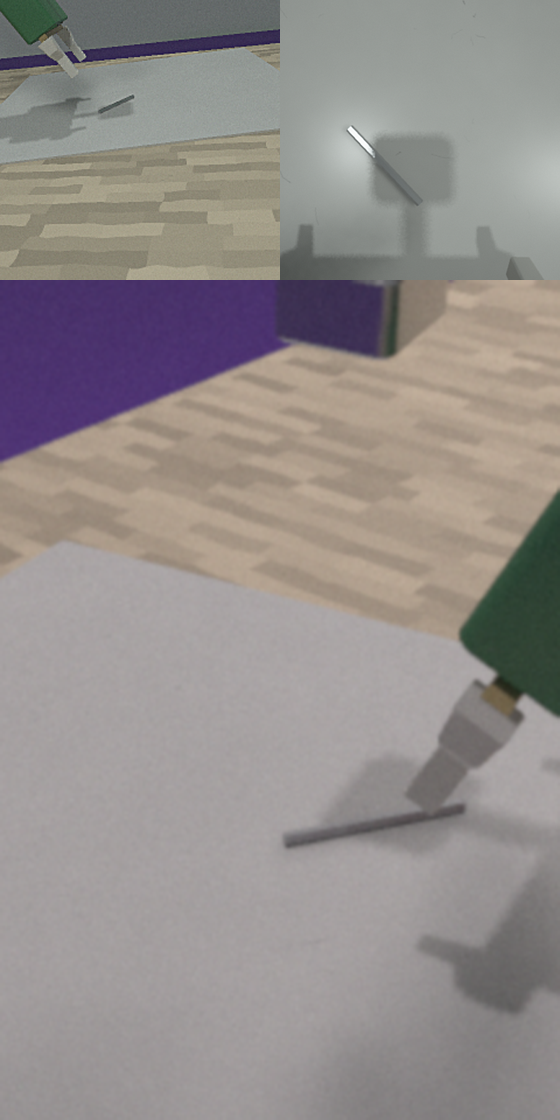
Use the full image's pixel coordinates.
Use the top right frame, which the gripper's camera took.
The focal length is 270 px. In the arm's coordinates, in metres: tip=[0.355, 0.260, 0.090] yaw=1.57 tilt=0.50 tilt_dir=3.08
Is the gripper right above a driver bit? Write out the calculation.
Driver bit: at (384, 165)
Where the gripper would land: (385, 227)
Error right in the image ≈ -0.001 m
Error up in the image ≈ 0.039 m
Image right, in the arm's axes = (cos(yaw), sin(yaw)) = (cos(1.57), sin(1.57)) = (0.001, 1.000)
Image up, in the arm's axes = (-sin(yaw), cos(yaw)) = (-1.000, 0.001)
Move = error right × image right + error up × image up = -0.001 × (0.001, 1.000) + 0.039 × (-1.000, 0.001) = (-0.039, -0.001) m
Target = tip + move = (0.355, 0.260) + (-0.039, -0.001) = (0.316, 0.259) m
Distance to move = √((-0.039)² + (-0.001)²) = 0.039 m
Lined up (within 0.02 m)? 0.039 ≥ 0.02, so no
